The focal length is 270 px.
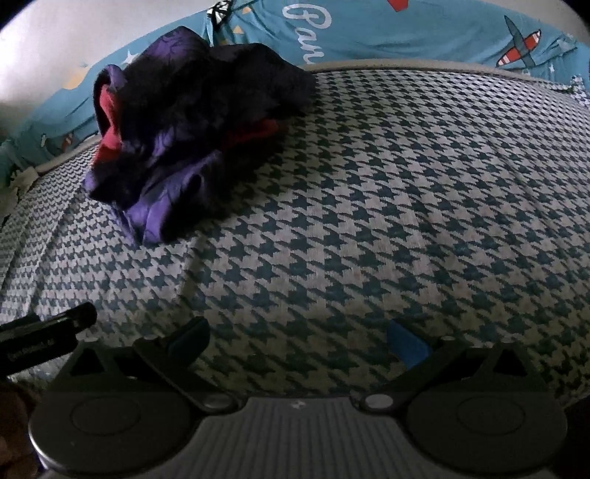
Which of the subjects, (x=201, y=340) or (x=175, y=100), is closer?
(x=201, y=340)

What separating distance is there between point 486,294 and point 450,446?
0.15 m

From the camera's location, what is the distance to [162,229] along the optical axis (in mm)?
211

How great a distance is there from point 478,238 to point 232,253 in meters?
0.19

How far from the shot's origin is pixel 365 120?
0.947 ft

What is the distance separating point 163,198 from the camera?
7.98 inches

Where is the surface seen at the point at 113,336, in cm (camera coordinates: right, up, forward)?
(-15.3, -6.6, 18.6)

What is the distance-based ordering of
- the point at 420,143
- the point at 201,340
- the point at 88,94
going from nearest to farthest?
the point at 201,340 < the point at 420,143 < the point at 88,94

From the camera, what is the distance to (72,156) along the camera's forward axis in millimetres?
448

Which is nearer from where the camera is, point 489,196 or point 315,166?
point 489,196

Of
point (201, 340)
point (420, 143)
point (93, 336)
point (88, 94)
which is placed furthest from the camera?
point (88, 94)

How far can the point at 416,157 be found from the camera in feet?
0.80

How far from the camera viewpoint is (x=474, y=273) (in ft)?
0.54

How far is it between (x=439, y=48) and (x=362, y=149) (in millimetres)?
361

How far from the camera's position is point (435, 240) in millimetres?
185

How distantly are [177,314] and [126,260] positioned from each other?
0.333 feet

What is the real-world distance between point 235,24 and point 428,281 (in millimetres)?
509

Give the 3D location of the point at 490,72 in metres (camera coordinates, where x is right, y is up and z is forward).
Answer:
(0.376, 0.357, 0.345)

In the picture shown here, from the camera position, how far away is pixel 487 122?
262 mm

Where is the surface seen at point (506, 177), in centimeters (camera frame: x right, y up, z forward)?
(20.5, 7.7, 20.6)

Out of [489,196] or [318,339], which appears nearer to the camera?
[318,339]

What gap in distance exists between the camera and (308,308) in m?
0.17

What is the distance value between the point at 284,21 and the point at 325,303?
1.561 ft
